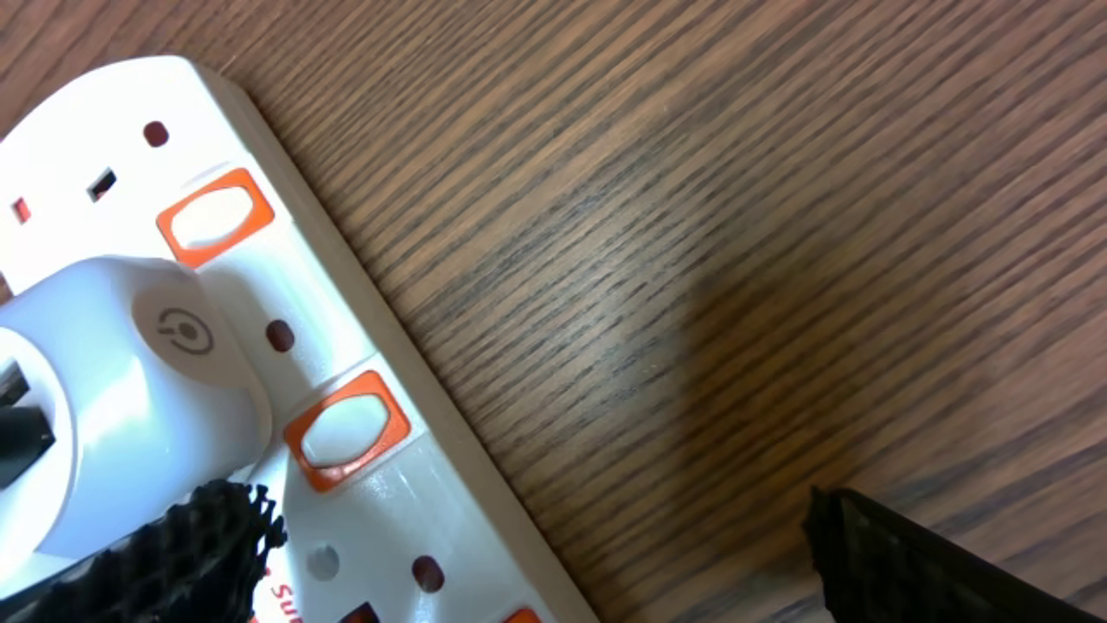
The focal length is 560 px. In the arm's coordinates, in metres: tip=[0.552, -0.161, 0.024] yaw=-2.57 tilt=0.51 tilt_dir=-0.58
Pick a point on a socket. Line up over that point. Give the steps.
Socket: at (398, 502)
Going straight down, the gripper lands at: (576, 473)
Error right in the picture ≈ -0.031 m
Error up in the picture ≈ -0.002 m
Picture right, in the arm's axes = (cos(yaw), sin(yaw)) = (cos(-2.57), sin(-2.57)) = (-0.841, -0.541)
Picture up, in the arm's axes = (-sin(yaw), cos(yaw)) = (0.541, -0.841)
Move = error right * picture right + error up * picture up = -0.031 * (-0.841, -0.541) + (-0.002) * (0.541, -0.841) = (0.025, 0.018) m
Target = tip + move = (0.552, -0.161) + (0.025, 0.018) = (0.577, -0.143) m
Length of the move = sqrt(0.025^2 + 0.018^2) = 0.031 m
Already lined up (within 0.02 m)? 0.031 >= 0.02, so no
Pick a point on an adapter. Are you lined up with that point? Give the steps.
Adapter: at (120, 362)
Going straight down, the gripper lands at: (576, 473)
Error right in the picture ≈ -0.059 m
Error up in the picture ≈ 0.026 m
Picture right, in the arm's axes = (cos(yaw), sin(yaw)) = (cos(-2.57), sin(-2.57)) = (-0.841, -0.541)
Picture up, in the arm's axes = (-sin(yaw), cos(yaw)) = (0.541, -0.841)
Move = error right * picture right + error up * picture up = -0.059 * (-0.841, -0.541) + 0.026 * (0.541, -0.841) = (0.064, 0.010) m
Target = tip + move = (0.552, -0.161) + (0.064, 0.010) = (0.616, -0.151) m
Length of the move = sqrt(0.064^2 + 0.010^2) = 0.065 m
Lined up (within 0.02 m)? 0.065 >= 0.02, so no
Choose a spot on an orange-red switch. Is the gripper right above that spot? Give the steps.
Orange-red switch: at (346, 430)
Going straight down, the gripper lands at: (576, 473)
Error right in the picture ≈ -0.042 m
Error up in the picture ≈ 0.011 m
Picture right, in the arm's axes = (cos(yaw), sin(yaw)) = (cos(-2.57), sin(-2.57)) = (-0.841, -0.541)
Picture up, in the arm's axes = (-sin(yaw), cos(yaw)) = (0.541, -0.841)
Move = error right * picture right + error up * picture up = -0.042 * (-0.841, -0.541) + 0.011 * (0.541, -0.841) = (0.041, 0.013) m
Target = tip + move = (0.552, -0.161) + (0.041, 0.013) = (0.593, -0.148) m
Length of the move = sqrt(0.041^2 + 0.013^2) = 0.043 m
Lined up (within 0.02 m)? 0.043 >= 0.02, so no
